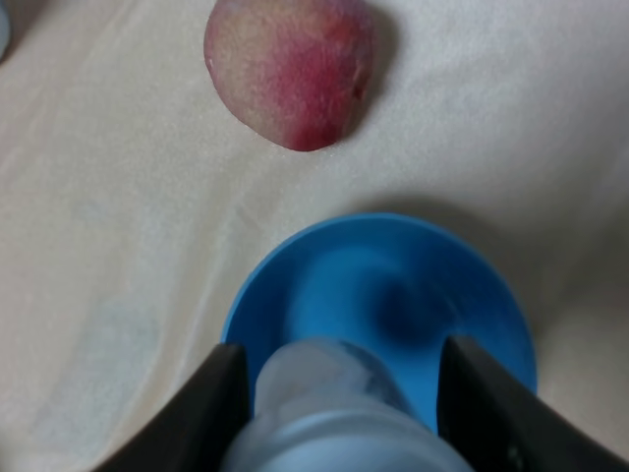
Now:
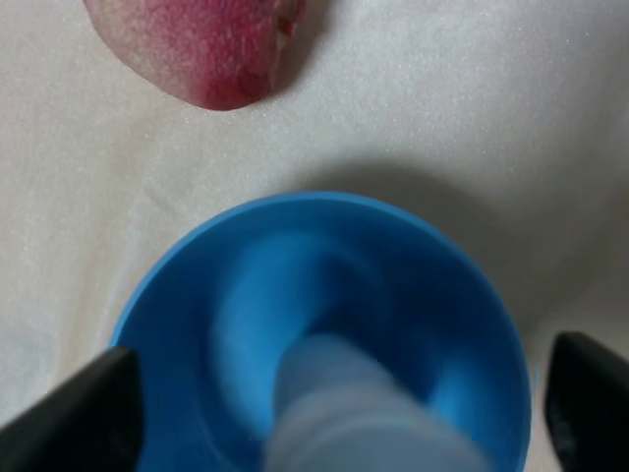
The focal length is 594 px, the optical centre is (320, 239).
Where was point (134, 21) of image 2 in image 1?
[254, 86]
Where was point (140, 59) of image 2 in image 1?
[252, 112]
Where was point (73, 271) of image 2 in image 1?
[177, 271]
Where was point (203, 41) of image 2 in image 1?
[303, 102]
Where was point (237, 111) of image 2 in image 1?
[312, 152]
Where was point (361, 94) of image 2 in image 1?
[406, 143]
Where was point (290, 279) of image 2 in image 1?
[347, 284]
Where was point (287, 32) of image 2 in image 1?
[358, 97]
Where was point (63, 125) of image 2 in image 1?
[175, 158]
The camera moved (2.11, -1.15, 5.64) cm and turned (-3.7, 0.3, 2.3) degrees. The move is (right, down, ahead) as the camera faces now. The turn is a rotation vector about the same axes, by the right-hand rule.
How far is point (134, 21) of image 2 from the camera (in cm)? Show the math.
Match in image 1: (254, 86)
Lens distortion: small
Corrected for the turn = (254, 86) rotated by (3.7, -0.3, -2.3) degrees = (243, 47)
Parallax in x = 243 - 134 = 109 px
Pixels from centre = 243 - 320 = -77 px
Depth = (focal length * move right - pixels from centre * move ahead) / parallax = (594 * 2.11 - (-77) * 5.64) / 109 = (1253.34 - (-434.28)) / 109 = 1687.62 / 109 = 15.5 cm
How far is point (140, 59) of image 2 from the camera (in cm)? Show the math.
Match in image 1: (252, 112)
Lens distortion: small
Corrected for the turn = (252, 112) rotated by (3.7, -0.3, -2.3) degrees = (242, 74)
Parallax in x = 242 - 140 = 102 px
Pixels from centre = 242 - 320 = -78 px
Depth = (focal length * move right - pixels from centre * move ahead) / parallax = (594 * 2.11 - (-78) * 5.64) / 102 = (1253.34 - (-439.92)) / 102 = 1693.26 / 102 = 16.6 cm
